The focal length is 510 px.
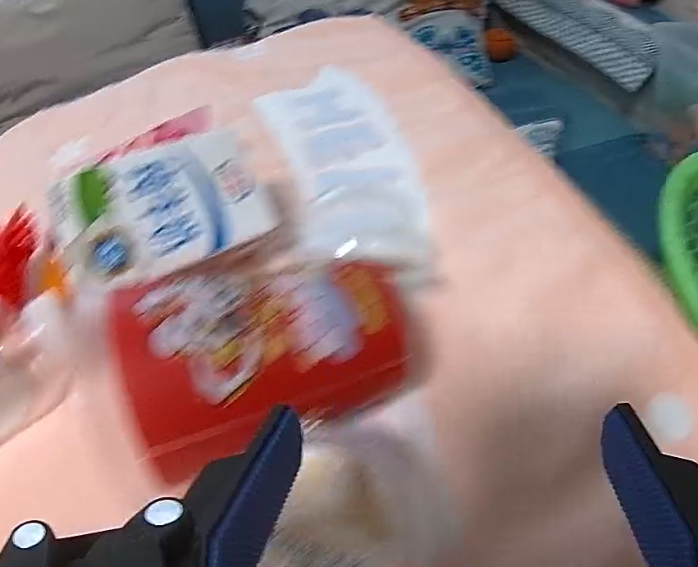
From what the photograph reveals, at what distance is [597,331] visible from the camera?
0.218 m

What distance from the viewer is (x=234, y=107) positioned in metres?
0.407

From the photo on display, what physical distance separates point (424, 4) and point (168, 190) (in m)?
1.036

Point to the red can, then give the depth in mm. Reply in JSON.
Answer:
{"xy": [262, 347], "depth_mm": 164}

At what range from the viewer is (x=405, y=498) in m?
0.183

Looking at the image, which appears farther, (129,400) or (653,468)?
(129,400)

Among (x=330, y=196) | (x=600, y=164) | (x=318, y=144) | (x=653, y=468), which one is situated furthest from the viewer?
(x=600, y=164)

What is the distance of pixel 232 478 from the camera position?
8.6 cm

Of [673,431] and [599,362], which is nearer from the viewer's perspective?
[673,431]

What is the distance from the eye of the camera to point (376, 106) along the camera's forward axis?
385mm

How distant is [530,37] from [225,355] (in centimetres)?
122.0

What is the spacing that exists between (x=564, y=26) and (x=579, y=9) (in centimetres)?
5.6

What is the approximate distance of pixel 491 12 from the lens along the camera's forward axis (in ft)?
3.790

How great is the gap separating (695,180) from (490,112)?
0.539ft

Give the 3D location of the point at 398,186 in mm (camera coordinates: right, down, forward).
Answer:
(30, -60, 311)

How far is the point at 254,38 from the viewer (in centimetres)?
106.4

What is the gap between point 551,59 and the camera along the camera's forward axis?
3.433 feet

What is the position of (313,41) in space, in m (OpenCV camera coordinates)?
(-0.046, -0.252, 0.488)
